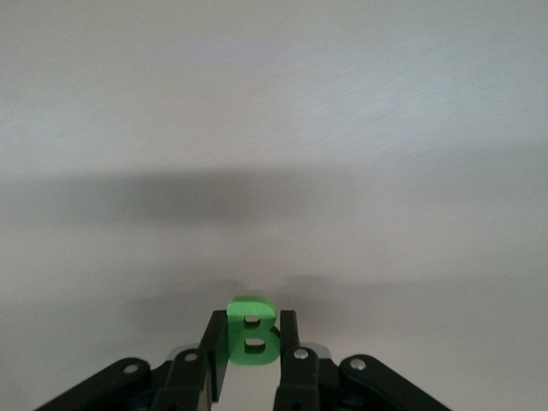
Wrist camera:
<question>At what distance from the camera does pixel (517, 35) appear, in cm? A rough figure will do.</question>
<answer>17 cm</answer>
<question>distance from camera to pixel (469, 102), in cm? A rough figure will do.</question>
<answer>18 cm</answer>
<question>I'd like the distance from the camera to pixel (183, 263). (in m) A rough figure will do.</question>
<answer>0.19 m</answer>
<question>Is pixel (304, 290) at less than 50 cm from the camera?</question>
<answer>Yes</answer>
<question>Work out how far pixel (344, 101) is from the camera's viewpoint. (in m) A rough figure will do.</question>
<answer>0.18 m</answer>
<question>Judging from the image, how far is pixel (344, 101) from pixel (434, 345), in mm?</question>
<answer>154 mm</answer>
